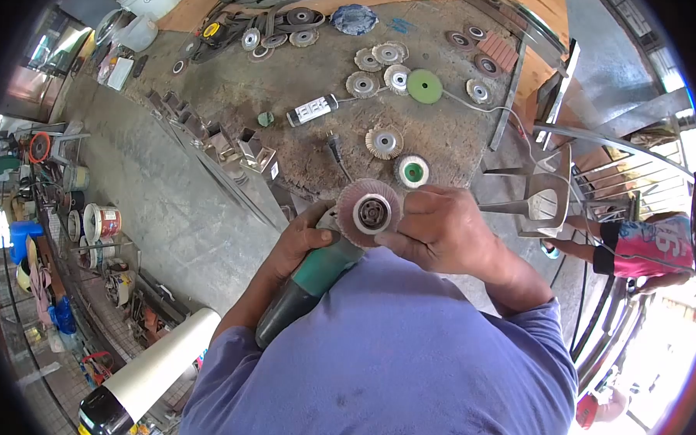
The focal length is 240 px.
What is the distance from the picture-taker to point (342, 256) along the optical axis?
0.301 metres

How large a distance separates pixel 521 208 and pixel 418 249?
44.36 inches

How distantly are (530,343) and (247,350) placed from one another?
36.3cm

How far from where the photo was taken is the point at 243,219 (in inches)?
52.57

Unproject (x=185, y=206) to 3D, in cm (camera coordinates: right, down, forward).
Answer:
(-108.8, -8.5, 133.2)

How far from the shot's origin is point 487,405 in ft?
0.398

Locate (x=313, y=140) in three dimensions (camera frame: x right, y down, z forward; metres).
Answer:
(-0.085, -0.193, 0.570)

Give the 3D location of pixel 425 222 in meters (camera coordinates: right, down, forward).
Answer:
(0.073, 0.005, 0.217)

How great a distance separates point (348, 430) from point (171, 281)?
181.5cm

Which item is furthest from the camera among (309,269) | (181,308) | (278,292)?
(181,308)

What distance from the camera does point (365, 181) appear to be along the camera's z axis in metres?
0.283

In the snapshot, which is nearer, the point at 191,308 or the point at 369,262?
the point at 369,262

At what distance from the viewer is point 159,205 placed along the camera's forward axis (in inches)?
52.29

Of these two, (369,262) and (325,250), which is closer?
(325,250)

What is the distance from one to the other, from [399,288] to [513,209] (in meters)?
1.103

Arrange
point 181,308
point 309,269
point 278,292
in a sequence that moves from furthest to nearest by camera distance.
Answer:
1. point 181,308
2. point 278,292
3. point 309,269

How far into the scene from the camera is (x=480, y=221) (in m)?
0.220

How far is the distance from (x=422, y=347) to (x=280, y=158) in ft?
1.726

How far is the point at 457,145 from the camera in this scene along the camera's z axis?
0.569 m

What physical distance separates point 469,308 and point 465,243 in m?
0.095

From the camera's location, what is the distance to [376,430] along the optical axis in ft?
0.386

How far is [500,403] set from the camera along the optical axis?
12.1 centimetres
